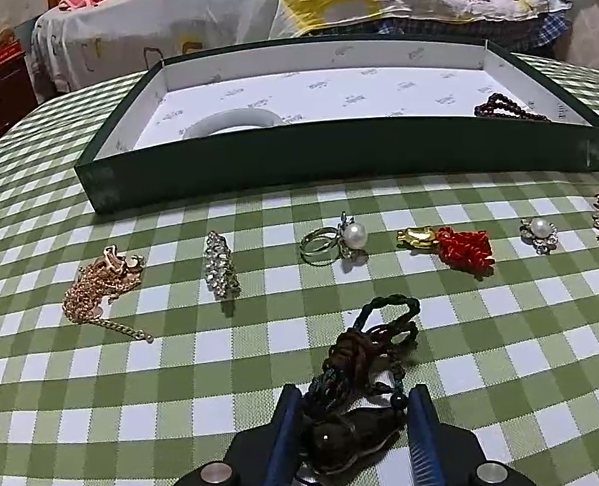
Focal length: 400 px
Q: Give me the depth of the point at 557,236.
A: Roughly 176 millimeters
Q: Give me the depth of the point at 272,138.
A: Roughly 200 millimeters
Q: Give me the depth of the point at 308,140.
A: Roughly 203 millimeters
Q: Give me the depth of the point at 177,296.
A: Roughly 168 millimeters
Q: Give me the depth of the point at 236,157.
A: Roughly 207 millimeters
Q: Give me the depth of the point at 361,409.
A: Roughly 113 millimeters
